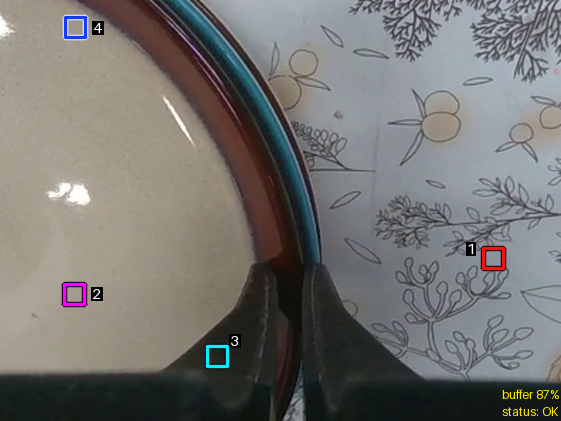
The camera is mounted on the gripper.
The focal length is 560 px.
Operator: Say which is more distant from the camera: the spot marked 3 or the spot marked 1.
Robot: the spot marked 1
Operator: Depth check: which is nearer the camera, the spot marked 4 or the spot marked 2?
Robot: the spot marked 4
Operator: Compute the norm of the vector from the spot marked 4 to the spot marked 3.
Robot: ~94 mm
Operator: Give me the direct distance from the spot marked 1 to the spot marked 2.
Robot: ~130 mm
